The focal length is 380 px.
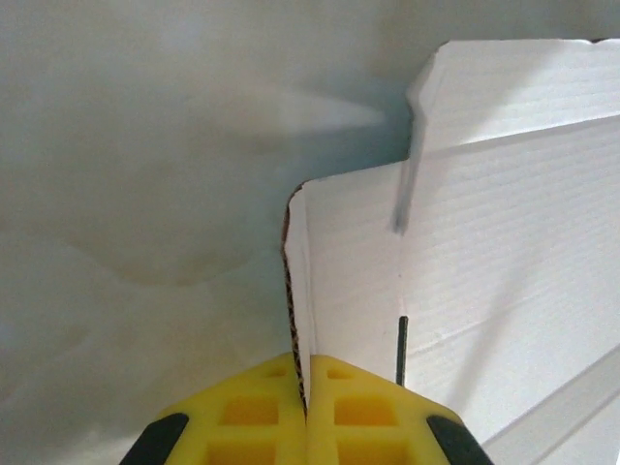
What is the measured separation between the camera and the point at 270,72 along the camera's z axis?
8.2 centimetres

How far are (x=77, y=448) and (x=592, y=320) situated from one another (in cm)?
21.7

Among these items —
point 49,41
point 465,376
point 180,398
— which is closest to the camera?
point 49,41

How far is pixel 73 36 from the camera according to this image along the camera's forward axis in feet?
0.209

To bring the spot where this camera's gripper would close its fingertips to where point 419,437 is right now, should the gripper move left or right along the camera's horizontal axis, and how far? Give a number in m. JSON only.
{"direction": "right", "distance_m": 0.017}

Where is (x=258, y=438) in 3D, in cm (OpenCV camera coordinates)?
(-0.7, 3.1, 5.9)

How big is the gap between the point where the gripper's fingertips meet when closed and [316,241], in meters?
0.033

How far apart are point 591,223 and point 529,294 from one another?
45 mm

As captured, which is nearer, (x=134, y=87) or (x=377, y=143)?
(x=134, y=87)

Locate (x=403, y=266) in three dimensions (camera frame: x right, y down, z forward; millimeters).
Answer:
(30, 9, 115)

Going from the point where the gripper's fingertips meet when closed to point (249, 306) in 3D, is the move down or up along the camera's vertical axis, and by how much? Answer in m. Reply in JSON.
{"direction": "up", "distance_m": 0.017}

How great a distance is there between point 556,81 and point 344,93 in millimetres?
87

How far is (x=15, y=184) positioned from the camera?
0.065m

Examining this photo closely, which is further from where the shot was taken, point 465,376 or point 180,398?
point 465,376

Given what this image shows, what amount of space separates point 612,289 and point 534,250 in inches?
3.11

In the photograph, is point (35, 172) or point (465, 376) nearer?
point (35, 172)

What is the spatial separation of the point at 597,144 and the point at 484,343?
0.296 feet

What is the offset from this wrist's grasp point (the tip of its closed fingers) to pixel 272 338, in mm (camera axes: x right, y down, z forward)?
(-9, -8, 4)

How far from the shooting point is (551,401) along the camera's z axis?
19.1cm

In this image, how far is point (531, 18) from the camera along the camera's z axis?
4.62 inches

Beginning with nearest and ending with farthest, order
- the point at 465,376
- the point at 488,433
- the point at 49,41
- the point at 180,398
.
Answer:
1. the point at 49,41
2. the point at 180,398
3. the point at 465,376
4. the point at 488,433

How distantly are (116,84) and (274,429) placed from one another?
0.215ft

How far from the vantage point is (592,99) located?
0.458 feet

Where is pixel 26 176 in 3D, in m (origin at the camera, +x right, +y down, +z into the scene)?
(-0.048, -0.010, 0.065)

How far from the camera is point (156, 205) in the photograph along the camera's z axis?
7.7cm

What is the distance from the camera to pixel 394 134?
0.102 metres

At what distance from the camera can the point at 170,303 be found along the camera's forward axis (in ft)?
0.271
